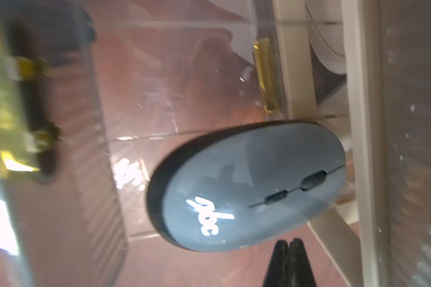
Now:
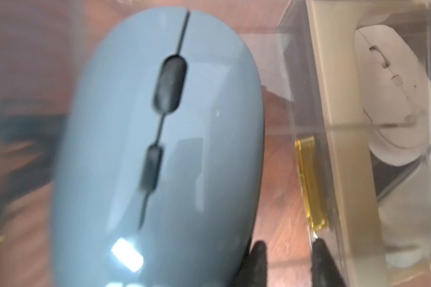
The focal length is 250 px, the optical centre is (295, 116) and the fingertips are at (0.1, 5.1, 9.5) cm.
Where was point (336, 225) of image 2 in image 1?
[284, 107]
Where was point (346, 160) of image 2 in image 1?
[291, 53]
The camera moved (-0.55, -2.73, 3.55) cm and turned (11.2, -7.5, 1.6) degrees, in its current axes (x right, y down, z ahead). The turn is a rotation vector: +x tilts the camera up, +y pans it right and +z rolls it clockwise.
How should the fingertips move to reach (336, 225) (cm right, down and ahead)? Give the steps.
In image 1: (284, 107)
Lens distortion: small, but non-square pixels can throw off triangulation
Depth ≈ 12.0 cm
Right of the camera ≈ 2.0 cm
Down from the camera ≈ 4.9 cm
From the fingertips = (right, down, depth) − fingertips = (2.0, 4.9, 12.0) − (0.1, 5.1, 9.5) = (1.9, -0.2, 2.5) cm
If I closed now, would that point be between the fingertips? no
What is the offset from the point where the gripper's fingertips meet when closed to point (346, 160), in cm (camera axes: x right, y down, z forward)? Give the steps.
In image 1: (291, 53)
Lens distortion: small, but non-square pixels can throw off triangulation
Depth ≈ 11.3 cm
Right of the camera = (x − centre x) × depth ÷ focal length = (346 − 295) × 11.3 ÷ 250 = 2.3 cm
Down from the camera = (y − centre y) × depth ÷ focal length = (160 − 116) × 11.3 ÷ 250 = 2.0 cm
From the fingertips = (right, down, depth) − fingertips = (2.3, 2.0, 11.3) − (0.1, 5.1, 9.5) = (2.2, -3.1, 1.8) cm
If I closed now, would that point be between the fingertips? no
